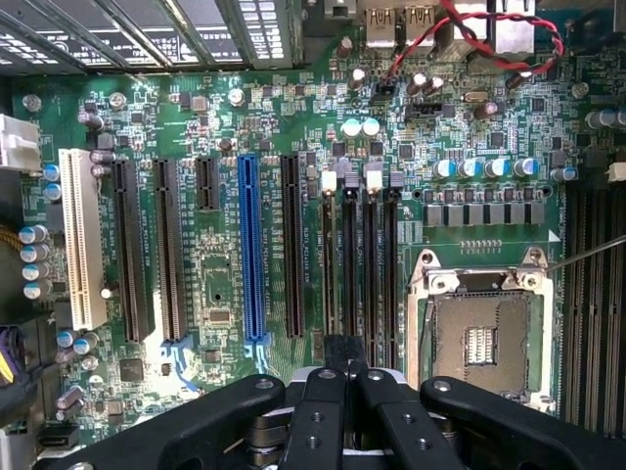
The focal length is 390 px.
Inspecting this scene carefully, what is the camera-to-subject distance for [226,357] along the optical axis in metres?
0.202

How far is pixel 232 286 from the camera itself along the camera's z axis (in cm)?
19.9

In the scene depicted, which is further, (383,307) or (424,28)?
(383,307)

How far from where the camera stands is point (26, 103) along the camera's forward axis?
0.613ft

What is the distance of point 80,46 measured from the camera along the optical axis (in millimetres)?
188

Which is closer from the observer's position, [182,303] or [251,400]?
[251,400]

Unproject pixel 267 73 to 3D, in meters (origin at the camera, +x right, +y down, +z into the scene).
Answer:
(-0.022, -0.082, 0.190)

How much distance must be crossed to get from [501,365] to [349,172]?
0.426 feet

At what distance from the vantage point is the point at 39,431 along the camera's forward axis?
19.8 cm

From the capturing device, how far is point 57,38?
0.188 m

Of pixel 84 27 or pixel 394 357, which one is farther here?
pixel 394 357

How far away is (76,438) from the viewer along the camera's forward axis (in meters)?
0.202

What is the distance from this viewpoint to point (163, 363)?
0.201 metres

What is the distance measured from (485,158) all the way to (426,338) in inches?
3.81

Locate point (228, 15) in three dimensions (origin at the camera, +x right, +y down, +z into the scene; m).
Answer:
(-0.030, -0.079, 0.135)

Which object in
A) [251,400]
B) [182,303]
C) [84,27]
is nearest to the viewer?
[251,400]

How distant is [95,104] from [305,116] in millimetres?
104

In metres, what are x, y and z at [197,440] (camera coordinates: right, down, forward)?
(-0.025, 0.044, 0.084)

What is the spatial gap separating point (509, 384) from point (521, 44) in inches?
6.50

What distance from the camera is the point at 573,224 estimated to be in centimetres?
19.3

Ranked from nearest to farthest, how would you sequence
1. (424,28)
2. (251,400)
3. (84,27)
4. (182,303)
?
(251,400) < (84,27) < (424,28) < (182,303)

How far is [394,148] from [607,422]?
0.612ft

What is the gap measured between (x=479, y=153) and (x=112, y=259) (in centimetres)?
19.4
